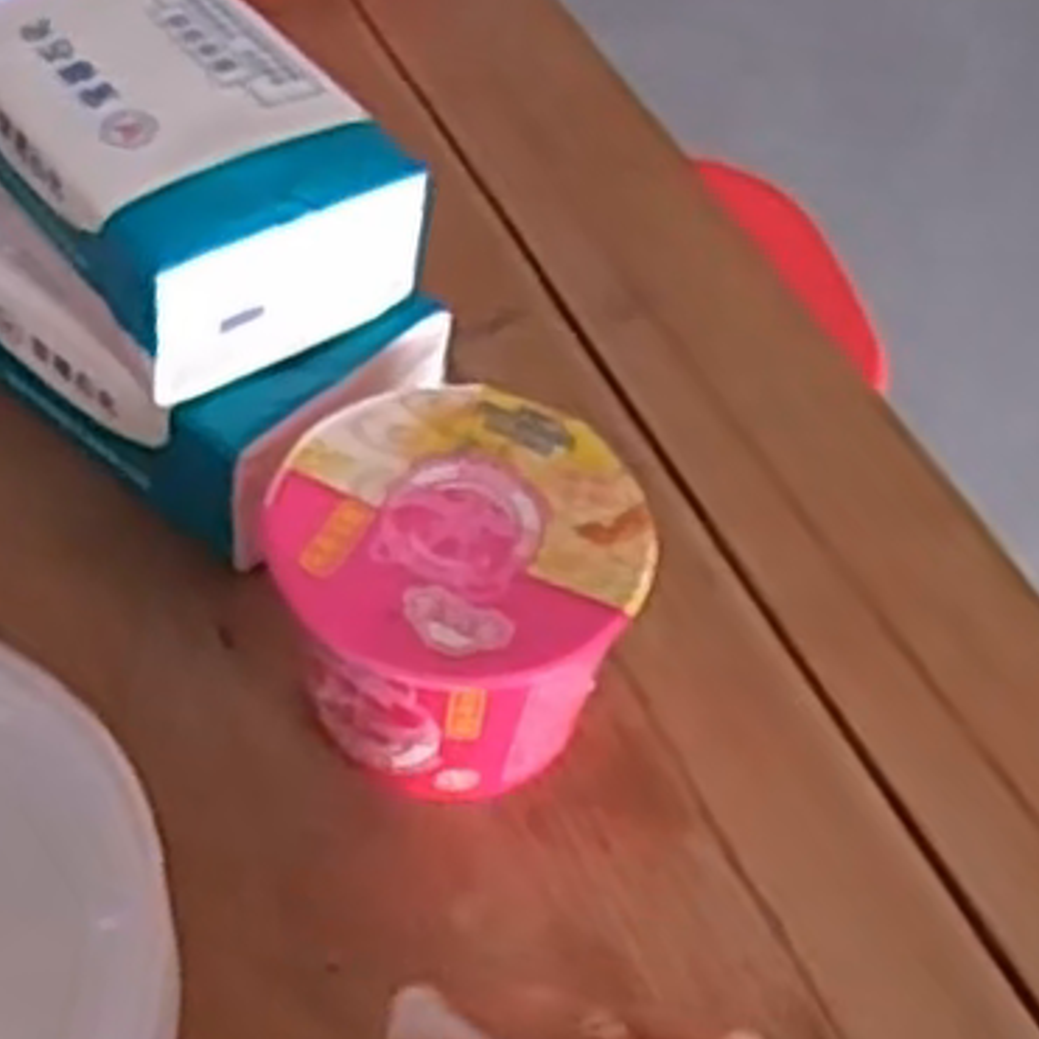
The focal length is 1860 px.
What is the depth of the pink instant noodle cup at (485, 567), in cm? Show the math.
Edges: (458, 384), (458, 800)
Real size ≈ 11.2 cm
Size in the image = 800 - 384 = 416 px
Depth = focal length * real size / size in the image = 1860 * 11.2 / 416 = 50.1 cm
